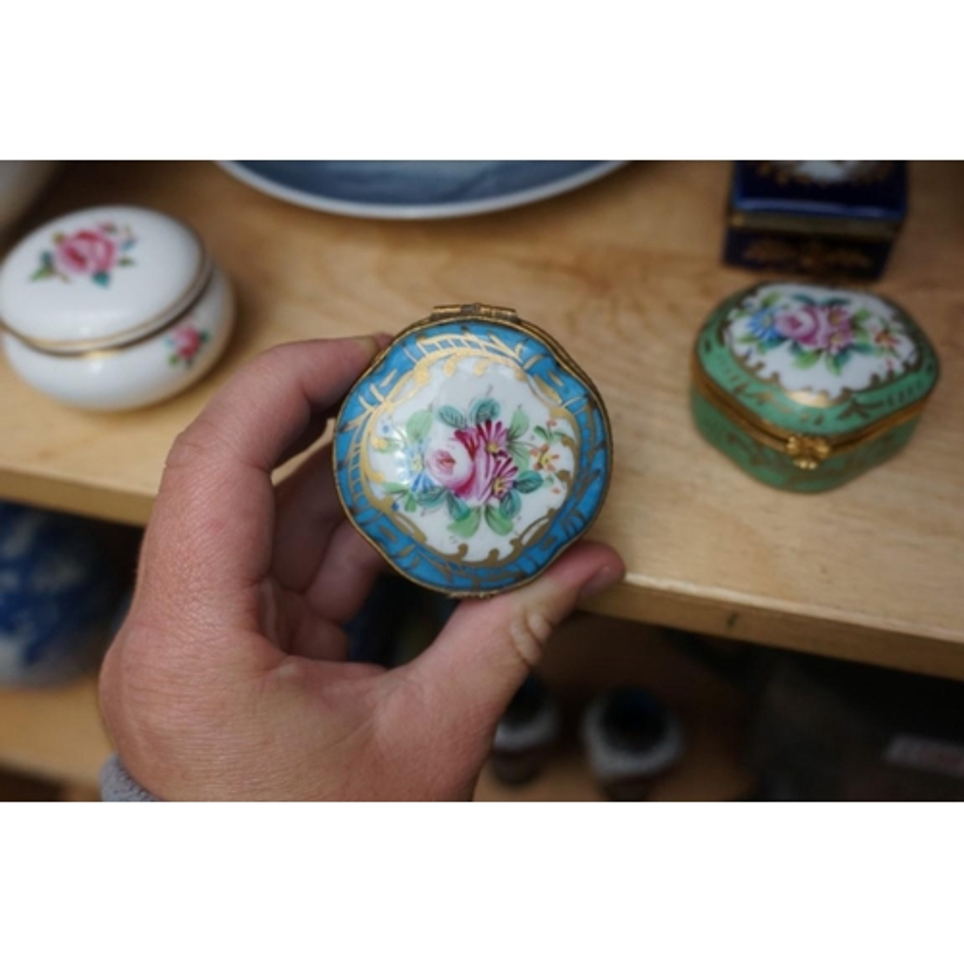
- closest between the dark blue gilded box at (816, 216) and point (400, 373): point (400, 373)
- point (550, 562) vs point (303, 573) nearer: point (550, 562)
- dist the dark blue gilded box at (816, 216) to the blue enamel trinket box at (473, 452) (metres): 0.130
